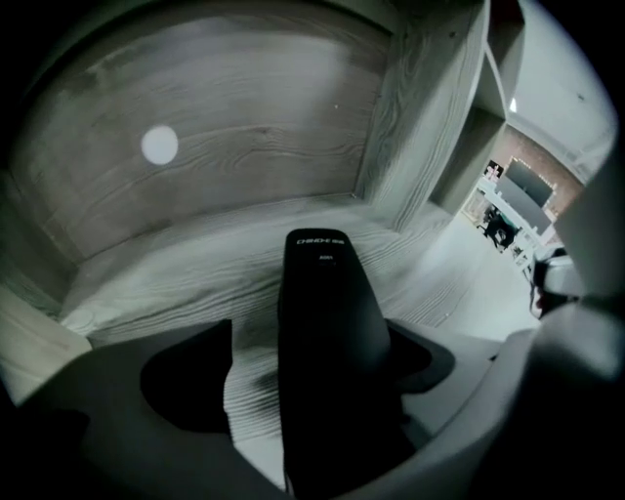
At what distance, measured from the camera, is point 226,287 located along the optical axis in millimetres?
126

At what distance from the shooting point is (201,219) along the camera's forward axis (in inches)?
7.35

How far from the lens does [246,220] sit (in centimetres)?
18.9

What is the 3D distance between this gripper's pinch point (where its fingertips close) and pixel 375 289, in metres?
0.065

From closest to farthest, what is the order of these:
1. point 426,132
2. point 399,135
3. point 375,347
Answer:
point 375,347 < point 426,132 < point 399,135

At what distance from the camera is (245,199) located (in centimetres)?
20.7

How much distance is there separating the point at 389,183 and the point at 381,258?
119 millimetres

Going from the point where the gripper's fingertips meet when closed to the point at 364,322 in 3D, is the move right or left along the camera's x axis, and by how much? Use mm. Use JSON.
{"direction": "right", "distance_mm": 29}

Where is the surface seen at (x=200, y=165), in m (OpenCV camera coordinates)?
(-0.143, -0.110, 0.147)

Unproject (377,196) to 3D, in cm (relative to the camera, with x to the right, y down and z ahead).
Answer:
(10.8, -8.9, 22.3)

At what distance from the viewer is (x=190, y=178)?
0.151 meters

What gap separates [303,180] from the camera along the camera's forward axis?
0.222m

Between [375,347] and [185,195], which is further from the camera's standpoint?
[185,195]

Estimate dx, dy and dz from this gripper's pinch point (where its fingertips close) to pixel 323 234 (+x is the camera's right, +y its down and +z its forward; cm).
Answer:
(0.2, -6.7, 1.6)

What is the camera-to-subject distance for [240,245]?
0.526ft

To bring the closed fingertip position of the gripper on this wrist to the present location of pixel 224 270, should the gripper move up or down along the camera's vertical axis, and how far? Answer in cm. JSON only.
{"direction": "up", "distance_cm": 3.3}

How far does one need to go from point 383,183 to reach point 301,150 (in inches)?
5.24

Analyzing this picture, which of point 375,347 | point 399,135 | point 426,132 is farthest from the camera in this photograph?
point 399,135

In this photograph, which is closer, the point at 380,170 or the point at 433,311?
the point at 433,311

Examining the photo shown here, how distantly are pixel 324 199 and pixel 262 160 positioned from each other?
114 millimetres

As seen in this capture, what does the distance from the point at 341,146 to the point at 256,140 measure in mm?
128

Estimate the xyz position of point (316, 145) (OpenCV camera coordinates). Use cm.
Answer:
(0.7, -15.5, 18.8)

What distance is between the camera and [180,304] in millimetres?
108

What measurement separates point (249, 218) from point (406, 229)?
0.239 metres

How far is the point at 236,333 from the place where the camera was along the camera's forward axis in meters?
0.102

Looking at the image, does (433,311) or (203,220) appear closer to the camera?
(433,311)

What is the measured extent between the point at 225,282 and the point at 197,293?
0.097 feet
